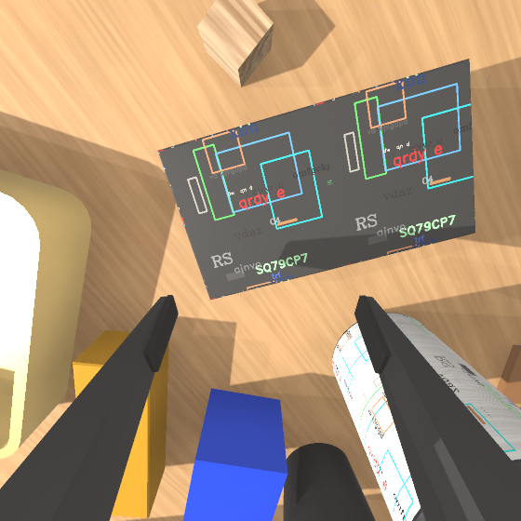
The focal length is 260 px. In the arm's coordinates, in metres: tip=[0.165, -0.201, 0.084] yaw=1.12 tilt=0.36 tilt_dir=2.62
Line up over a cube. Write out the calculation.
Cube: pixel (236, 36)
Going straight down, the gripper lands at: (263, 274)
Error right in the picture ≈ -0.012 m
Error up in the picture ≈ 0.110 m
Picture right, in the arm's axes = (cos(yaw), sin(yaw)) = (cos(1.12), sin(1.12)) = (0.436, 0.900)
Picture up, in the arm's axes = (-sin(yaw), cos(yaw)) = (-0.900, 0.436)
Move = error right · picture right + error up · picture up = -0.012 · (0.436, 0.900) + 0.110 · (-0.900, 0.436) = (-0.104, 0.037) m
New position = tip + move = (0.165, -0.201) + (-0.104, 0.037) = (0.061, -0.164) m
Distance to move = √((-0.104)² + 0.037²) = 0.110 m
Already lined up (within 0.02 m)? 0.110 ≥ 0.02, so no
